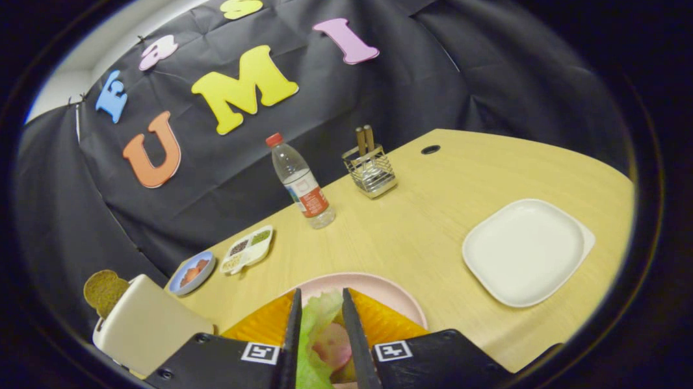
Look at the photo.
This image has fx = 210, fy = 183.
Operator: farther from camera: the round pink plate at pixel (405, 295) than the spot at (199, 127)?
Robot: No
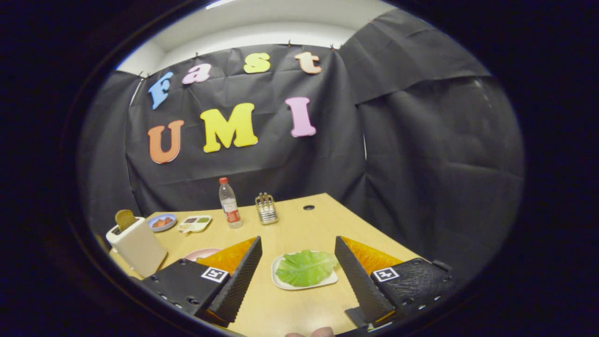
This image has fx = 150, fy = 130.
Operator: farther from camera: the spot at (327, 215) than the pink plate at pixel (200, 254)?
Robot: Yes
